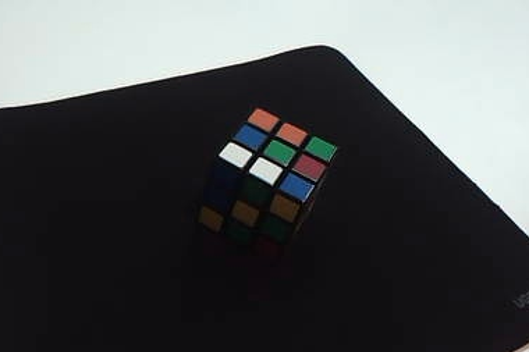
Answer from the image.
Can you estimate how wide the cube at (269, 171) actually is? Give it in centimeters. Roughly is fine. 6
